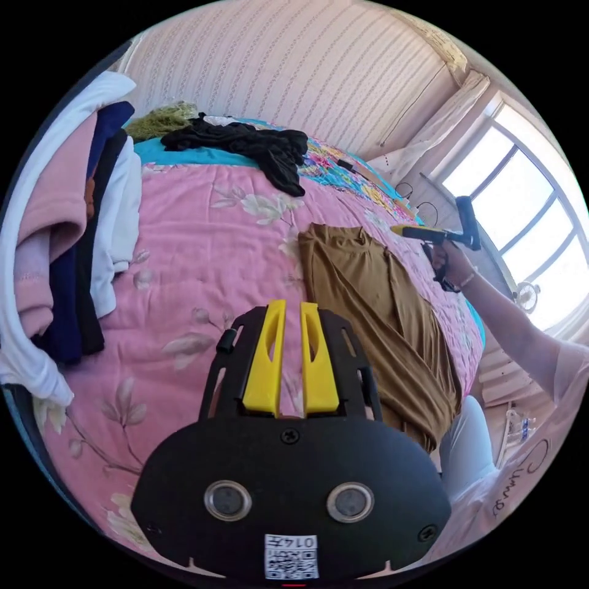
Estimate how far from the lens the spot at pixel (384, 310) is. Measure in cm. Round it. Number only.
35

Who's closer to the camera, the spot at pixel (243, 196) or the spot at pixel (343, 366)?
spot at pixel (343, 366)

The spot at pixel (367, 205) and the spot at pixel (211, 423): which of them is farther from the lens?
spot at pixel (367, 205)

